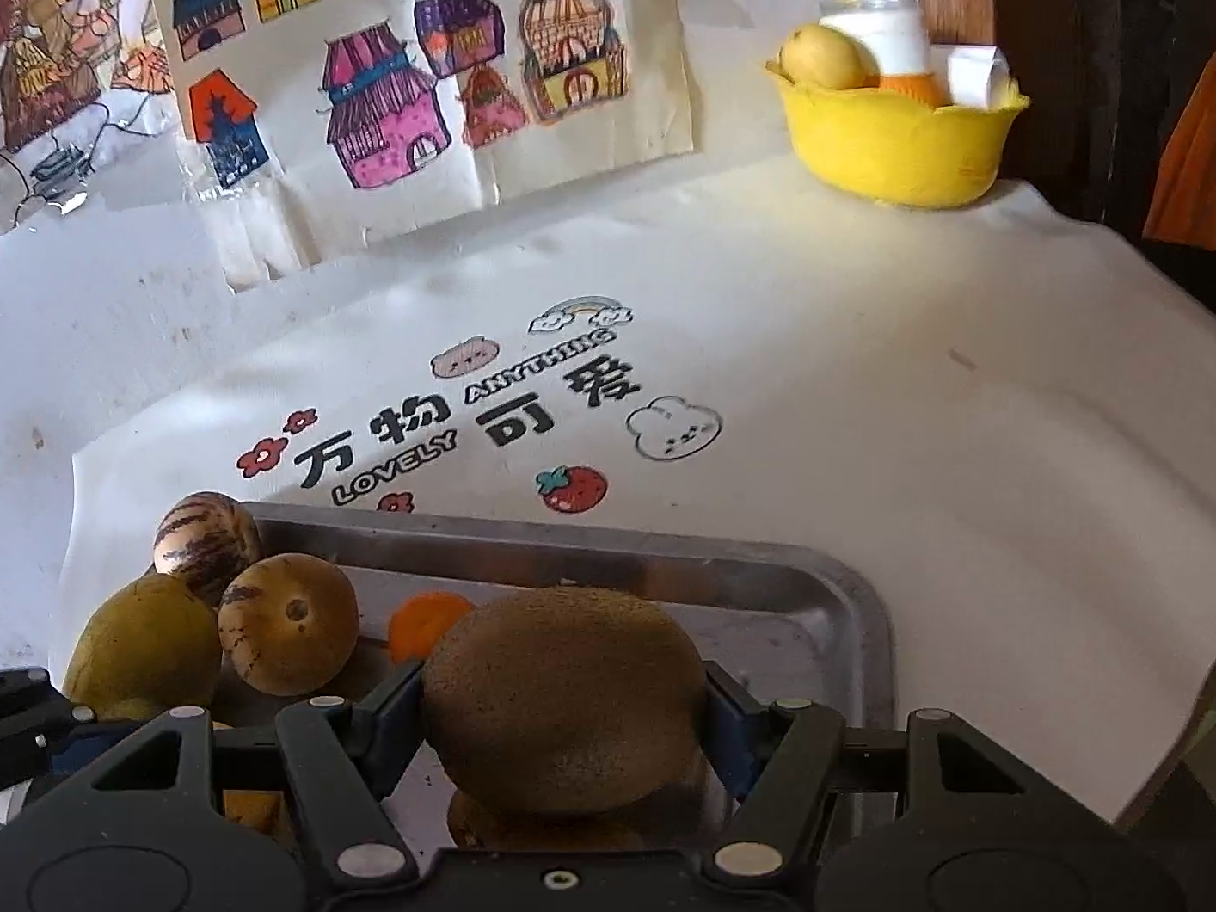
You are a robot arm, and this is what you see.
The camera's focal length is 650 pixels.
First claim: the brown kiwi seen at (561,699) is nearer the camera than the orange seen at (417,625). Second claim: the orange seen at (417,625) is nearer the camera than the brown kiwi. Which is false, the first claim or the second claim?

The second claim

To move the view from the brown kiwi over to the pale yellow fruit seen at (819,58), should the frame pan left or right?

Right

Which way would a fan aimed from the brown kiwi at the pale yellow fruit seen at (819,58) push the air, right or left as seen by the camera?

Right

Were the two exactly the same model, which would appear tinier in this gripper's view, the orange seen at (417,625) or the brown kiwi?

The orange

